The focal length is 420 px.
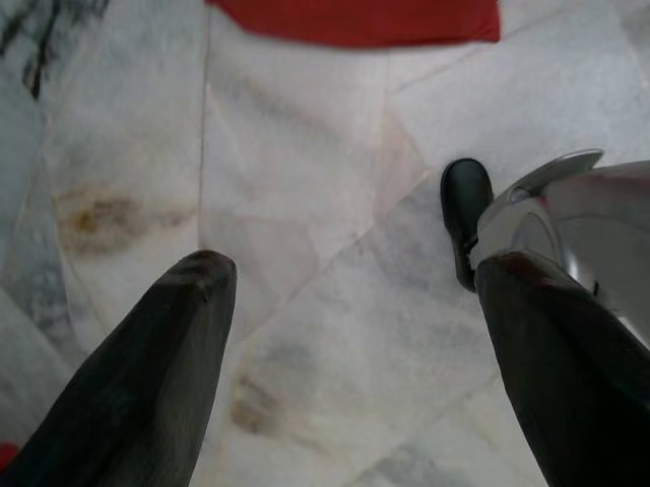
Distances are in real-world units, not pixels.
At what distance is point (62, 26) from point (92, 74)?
78mm

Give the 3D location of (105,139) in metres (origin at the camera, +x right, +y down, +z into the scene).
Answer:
(-0.346, -0.163, 0.637)

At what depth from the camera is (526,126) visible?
1.809 ft

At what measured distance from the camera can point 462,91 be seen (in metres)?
0.553

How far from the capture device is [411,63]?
21.84 inches

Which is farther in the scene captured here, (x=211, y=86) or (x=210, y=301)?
(x=211, y=86)

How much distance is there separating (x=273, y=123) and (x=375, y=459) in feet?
1.875

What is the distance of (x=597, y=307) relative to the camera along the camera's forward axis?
0.223 ft

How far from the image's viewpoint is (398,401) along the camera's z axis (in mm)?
666

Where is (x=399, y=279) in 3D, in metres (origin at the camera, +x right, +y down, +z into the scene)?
(0.108, 0.053, 0.623)

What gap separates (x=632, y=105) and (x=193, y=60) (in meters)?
0.599

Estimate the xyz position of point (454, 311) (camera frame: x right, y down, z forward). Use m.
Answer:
(0.191, 0.102, 0.622)

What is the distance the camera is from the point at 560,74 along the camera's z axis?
20.99 inches

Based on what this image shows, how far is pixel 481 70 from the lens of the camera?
544 mm

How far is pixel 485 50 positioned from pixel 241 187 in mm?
389

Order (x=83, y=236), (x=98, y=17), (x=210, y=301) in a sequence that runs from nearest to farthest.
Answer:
(x=210, y=301) → (x=98, y=17) → (x=83, y=236)

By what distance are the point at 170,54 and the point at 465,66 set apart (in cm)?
41.8

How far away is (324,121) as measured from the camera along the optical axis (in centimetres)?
58.8

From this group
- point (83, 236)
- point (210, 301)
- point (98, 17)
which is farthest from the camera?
point (83, 236)

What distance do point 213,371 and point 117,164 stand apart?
0.654 metres

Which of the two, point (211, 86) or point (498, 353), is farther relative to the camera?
point (211, 86)

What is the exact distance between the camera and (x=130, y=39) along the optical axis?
598 millimetres
